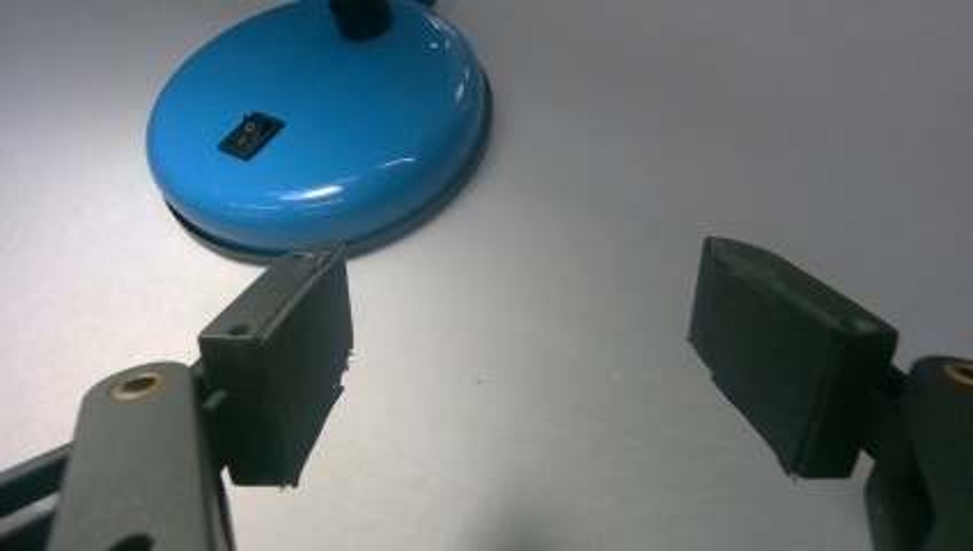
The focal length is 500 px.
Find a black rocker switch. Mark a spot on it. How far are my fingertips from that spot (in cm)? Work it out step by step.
Where the fingertips would meet: pixel (525, 304), depth: about 11.2 cm
Black rocker switch: pixel (248, 136), depth: about 18.4 cm
Forward = object depth - fingertip depth = 18.4 - 11.2 = 7.2 cm
Right of the fingertips: about -9.6 cm
Down from the fingertips: about -5.8 cm
Straight-line distance = sqrt(forward^2 + right^2 + down^2) = sqrt(7.2^2 + (-9.6)^2 + (-5.8)^2) = 13.3 cm
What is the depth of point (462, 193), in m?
0.192
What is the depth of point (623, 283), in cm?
16.6
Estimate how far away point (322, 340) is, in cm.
8.5
